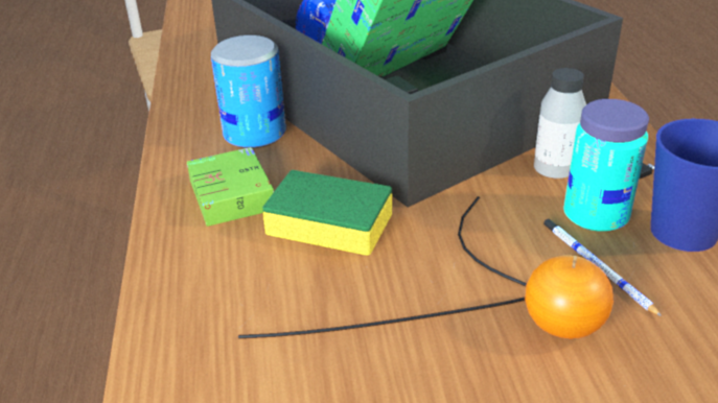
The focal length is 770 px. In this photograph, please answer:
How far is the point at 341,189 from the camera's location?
0.745m

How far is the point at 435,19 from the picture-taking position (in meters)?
0.917

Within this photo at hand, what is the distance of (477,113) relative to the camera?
30.37 inches

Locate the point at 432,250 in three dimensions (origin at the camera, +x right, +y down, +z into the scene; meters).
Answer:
(0.068, 0.045, 0.719)

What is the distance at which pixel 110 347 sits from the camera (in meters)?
1.805

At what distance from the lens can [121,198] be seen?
230.7cm

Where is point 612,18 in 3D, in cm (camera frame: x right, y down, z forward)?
(27.6, -20.0, 84.5)

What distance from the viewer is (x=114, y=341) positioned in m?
0.633

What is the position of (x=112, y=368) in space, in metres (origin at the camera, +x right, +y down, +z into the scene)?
(-0.198, 0.134, 0.609)

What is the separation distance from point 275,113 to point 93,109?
2.125m

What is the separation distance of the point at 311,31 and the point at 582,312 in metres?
0.560

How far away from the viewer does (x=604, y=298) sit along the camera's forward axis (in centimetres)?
59.2

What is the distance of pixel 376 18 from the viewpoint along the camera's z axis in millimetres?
812

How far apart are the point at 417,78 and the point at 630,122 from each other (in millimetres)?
374

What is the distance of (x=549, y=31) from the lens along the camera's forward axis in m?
0.925

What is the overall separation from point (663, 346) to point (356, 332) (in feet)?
0.797
